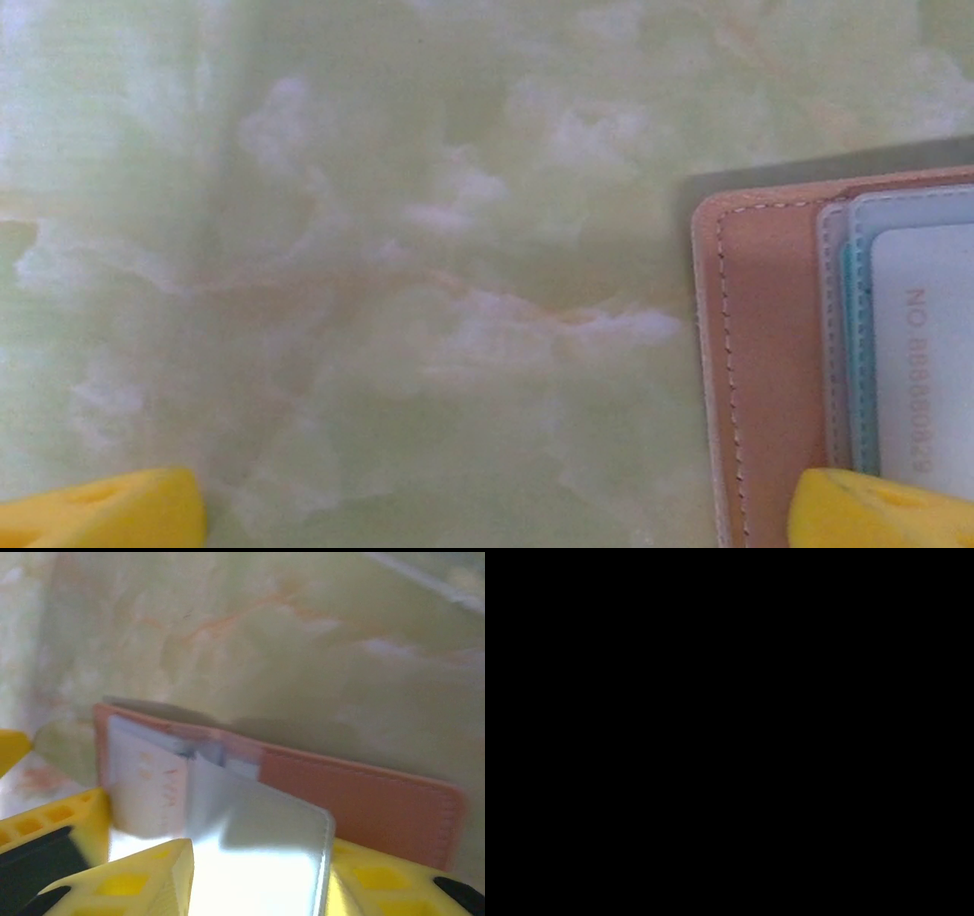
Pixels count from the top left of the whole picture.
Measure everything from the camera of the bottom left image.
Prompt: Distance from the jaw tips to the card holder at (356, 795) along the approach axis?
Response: 0.5 cm.

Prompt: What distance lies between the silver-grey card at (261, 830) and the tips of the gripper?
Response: 1.3 cm.

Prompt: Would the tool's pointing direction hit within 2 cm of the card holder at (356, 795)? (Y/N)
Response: N.

